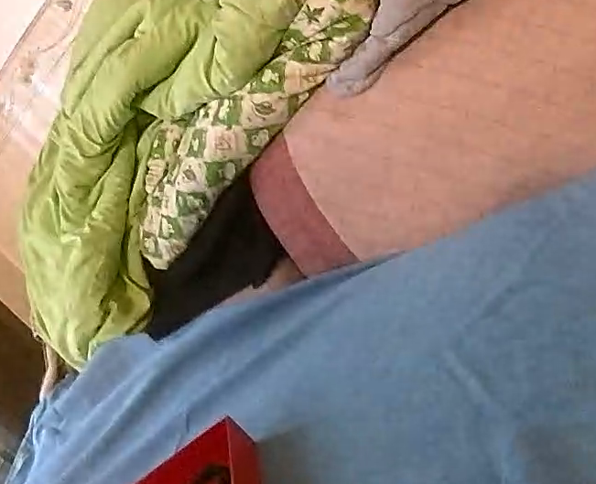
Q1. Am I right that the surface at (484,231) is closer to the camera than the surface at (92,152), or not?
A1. Yep.

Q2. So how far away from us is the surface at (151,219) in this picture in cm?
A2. 76.9 cm.

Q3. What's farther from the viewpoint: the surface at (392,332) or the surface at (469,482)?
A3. The surface at (392,332).

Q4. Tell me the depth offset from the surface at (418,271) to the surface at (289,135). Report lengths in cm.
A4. 11.7 cm.

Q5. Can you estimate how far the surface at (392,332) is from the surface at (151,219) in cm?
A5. 43.6 cm.

